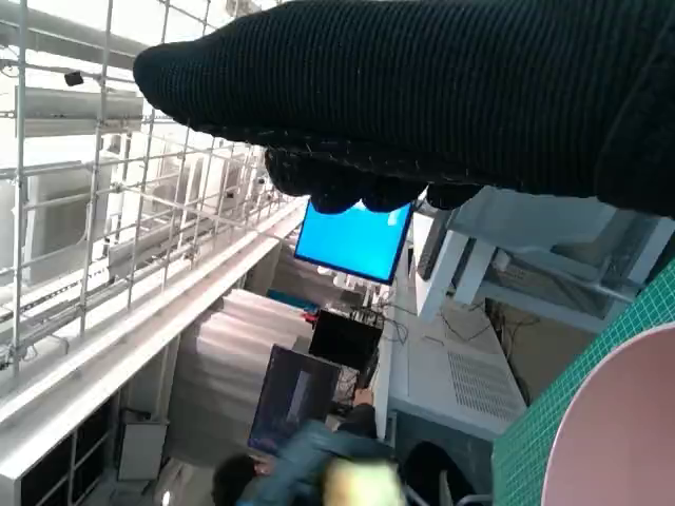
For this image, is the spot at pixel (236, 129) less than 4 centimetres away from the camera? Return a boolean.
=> false
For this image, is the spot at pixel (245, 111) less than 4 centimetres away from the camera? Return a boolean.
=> false
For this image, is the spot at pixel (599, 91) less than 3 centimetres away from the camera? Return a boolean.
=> false
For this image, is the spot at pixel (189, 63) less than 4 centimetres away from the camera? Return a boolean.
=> false
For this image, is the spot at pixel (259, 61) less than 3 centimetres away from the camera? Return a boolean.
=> false
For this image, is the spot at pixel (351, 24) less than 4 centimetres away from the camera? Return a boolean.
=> false
